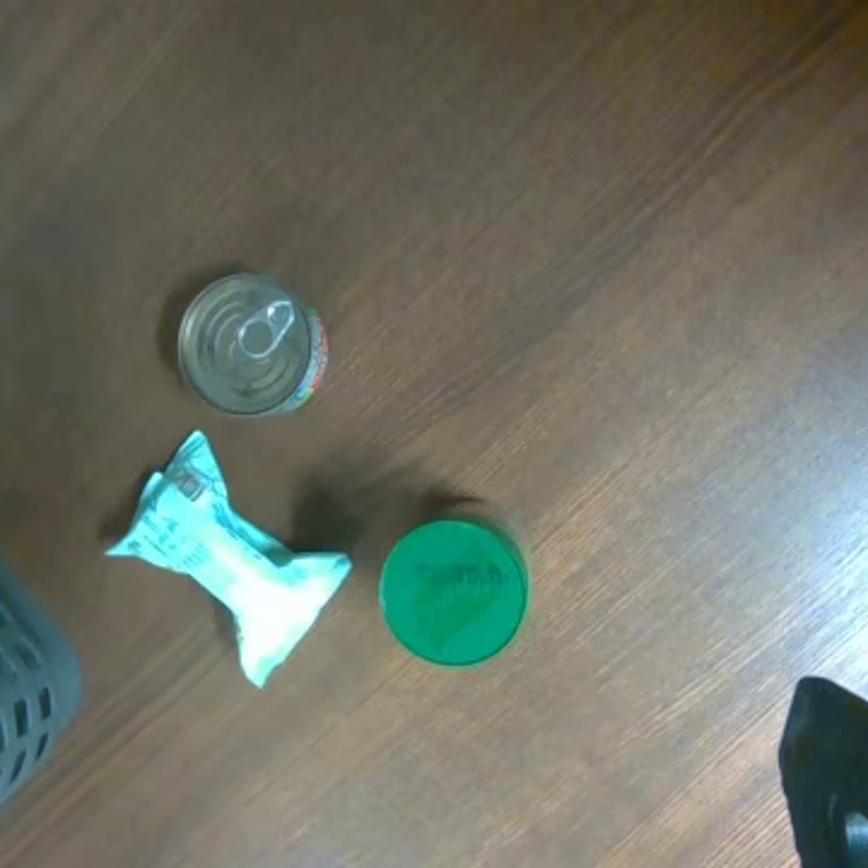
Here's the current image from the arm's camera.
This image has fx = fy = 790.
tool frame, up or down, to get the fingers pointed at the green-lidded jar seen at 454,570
down
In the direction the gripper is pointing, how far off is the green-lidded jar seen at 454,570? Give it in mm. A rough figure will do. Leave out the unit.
218
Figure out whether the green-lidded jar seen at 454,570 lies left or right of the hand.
right
